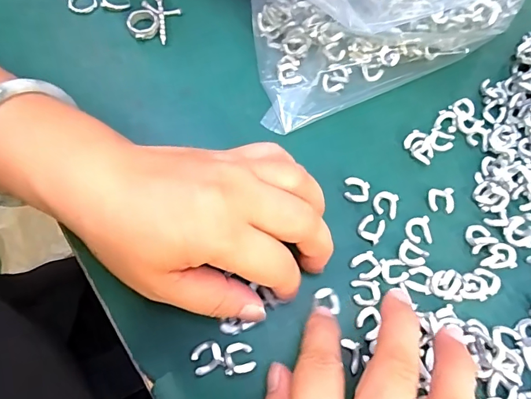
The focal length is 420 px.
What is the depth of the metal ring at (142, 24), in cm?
30.4
